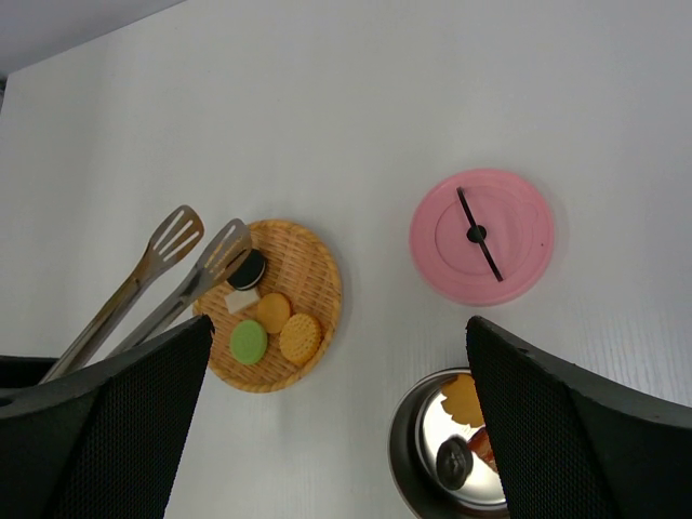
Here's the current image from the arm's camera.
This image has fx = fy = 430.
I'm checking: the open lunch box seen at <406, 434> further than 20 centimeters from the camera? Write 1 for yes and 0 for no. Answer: 1
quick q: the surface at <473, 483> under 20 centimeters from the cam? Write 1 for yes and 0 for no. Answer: 0
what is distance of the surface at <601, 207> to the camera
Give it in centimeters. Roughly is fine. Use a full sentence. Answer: The distance between the lens and the surface at <601, 207> is 35 centimeters.
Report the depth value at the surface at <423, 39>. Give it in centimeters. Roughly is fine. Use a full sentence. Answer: The surface at <423, 39> is at a depth of 45 centimeters.
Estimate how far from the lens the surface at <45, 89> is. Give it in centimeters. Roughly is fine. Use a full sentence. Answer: The depth of the surface at <45, 89> is 73 centimeters.
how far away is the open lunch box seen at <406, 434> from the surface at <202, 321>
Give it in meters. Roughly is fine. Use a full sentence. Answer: From the surface at <202, 321> to the open lunch box seen at <406, 434> it is 0.25 meters.
